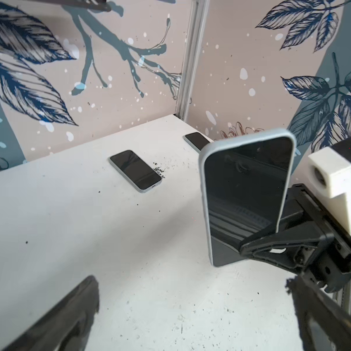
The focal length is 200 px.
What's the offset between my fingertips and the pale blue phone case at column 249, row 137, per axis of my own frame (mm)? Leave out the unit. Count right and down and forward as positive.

+40, -45, +73

